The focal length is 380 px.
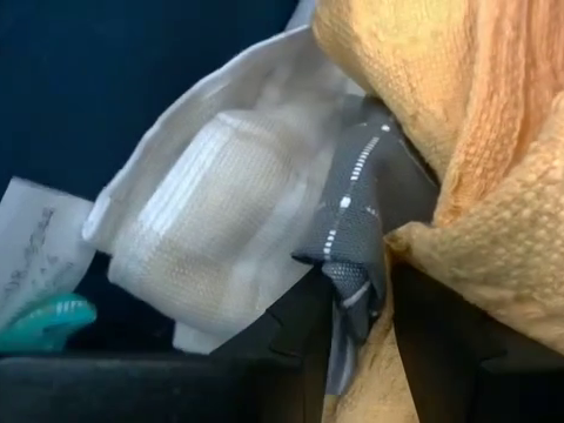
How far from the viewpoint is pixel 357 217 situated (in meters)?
0.101

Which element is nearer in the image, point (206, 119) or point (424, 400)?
point (424, 400)

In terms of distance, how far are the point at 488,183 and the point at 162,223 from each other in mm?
96

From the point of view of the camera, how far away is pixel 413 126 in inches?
4.26

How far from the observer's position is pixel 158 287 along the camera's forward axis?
0.408 ft

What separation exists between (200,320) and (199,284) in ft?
0.038

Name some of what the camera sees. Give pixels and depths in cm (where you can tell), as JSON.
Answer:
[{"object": "white fabric label", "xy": [19, 250]}, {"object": "thin grey woven strip", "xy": [348, 236], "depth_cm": 9.8}]

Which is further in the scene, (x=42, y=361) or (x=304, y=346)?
(x=304, y=346)

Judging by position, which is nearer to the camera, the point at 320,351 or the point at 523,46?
the point at 320,351

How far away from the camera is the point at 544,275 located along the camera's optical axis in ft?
0.270

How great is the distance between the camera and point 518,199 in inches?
3.18

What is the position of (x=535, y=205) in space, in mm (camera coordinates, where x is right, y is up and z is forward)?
(57, 1, 80)

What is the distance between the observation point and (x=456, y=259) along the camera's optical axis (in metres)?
0.088

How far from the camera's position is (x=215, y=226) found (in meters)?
0.123

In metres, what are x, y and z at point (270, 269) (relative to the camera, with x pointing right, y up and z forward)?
(-0.003, -0.019, 0.127)

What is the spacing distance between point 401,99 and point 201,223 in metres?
0.072

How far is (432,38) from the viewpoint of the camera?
0.107 m
